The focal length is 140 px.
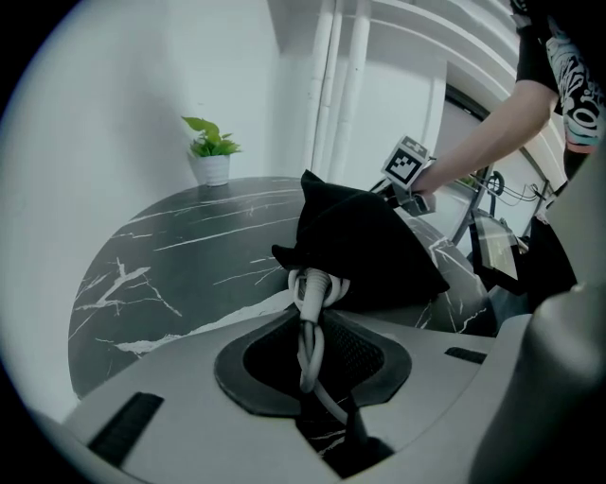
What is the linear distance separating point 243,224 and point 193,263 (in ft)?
0.349

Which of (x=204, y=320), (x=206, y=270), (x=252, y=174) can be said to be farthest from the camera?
(x=252, y=174)

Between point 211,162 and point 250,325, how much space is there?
48.4cm

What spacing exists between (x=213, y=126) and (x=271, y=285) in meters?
0.566

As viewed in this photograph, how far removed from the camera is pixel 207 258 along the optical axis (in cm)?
15.7

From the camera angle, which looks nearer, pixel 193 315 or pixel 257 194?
pixel 193 315

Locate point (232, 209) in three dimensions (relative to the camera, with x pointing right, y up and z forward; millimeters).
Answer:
(-154, 68, 278)

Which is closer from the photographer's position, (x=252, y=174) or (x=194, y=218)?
(x=194, y=218)

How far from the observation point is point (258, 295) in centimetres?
12.7

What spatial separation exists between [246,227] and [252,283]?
0.118 meters

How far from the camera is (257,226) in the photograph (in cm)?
23.1

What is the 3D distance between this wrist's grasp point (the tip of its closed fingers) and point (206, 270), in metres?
0.125

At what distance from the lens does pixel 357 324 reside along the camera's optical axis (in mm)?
83

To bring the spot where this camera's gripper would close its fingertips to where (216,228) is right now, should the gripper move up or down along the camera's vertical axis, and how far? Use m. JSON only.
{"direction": "up", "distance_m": 0.075}

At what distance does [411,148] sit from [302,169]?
0.648 m

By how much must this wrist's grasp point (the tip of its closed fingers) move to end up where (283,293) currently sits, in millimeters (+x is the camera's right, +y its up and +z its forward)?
(-29, 3, 22)

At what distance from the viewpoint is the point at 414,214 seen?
0.274 m

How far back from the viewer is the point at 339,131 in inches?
24.36

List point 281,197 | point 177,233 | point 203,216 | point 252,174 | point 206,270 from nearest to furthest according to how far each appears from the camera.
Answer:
point 206,270 < point 177,233 < point 203,216 < point 281,197 < point 252,174

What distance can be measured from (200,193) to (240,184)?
13.7cm

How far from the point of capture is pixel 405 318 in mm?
116

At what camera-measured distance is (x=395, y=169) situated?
225 millimetres

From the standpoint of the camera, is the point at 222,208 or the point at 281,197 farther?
the point at 281,197

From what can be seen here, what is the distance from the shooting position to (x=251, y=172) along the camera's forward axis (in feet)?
2.448

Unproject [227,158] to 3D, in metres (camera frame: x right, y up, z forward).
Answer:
(-0.253, 0.272, 0.393)

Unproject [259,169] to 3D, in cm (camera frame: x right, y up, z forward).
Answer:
(-28.9, 45.7, 82.8)

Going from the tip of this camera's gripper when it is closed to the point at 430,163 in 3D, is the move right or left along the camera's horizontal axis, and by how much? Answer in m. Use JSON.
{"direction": "right", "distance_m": 0.216}
